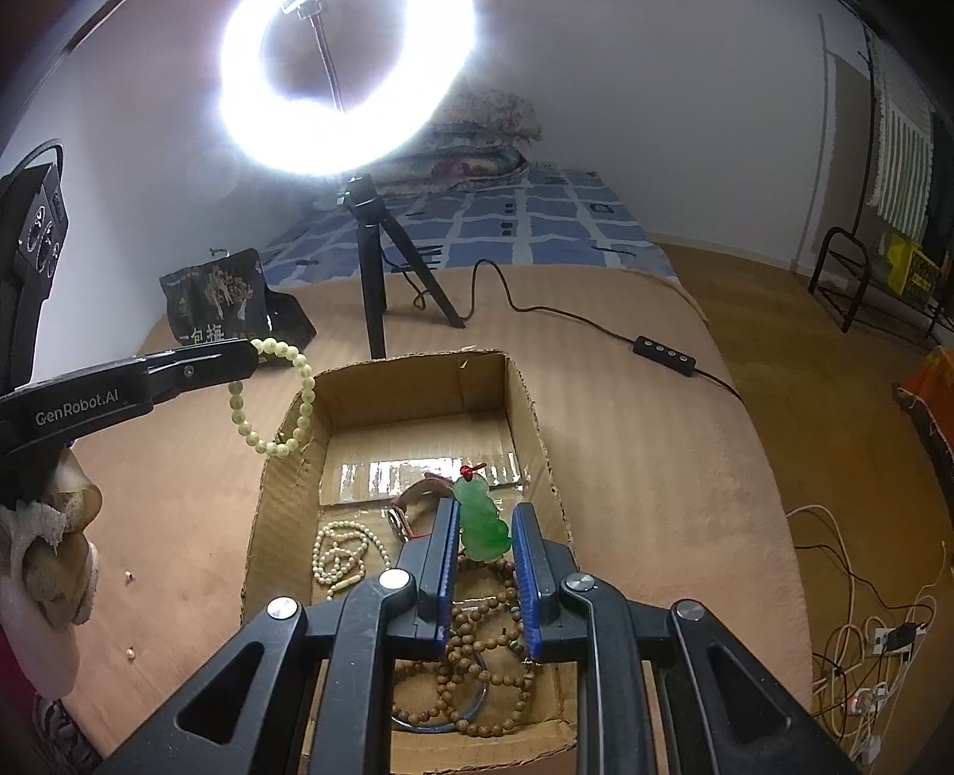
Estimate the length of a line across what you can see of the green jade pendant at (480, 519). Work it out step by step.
Real size ~ 3.6 cm
Edge pixels: (469, 466), (490, 561)
Apparent size = sqrt((490 - 469)**2 + (561 - 466)**2) = 97 px
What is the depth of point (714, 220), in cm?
126.7
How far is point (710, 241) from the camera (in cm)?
134.7
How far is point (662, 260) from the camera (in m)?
0.552
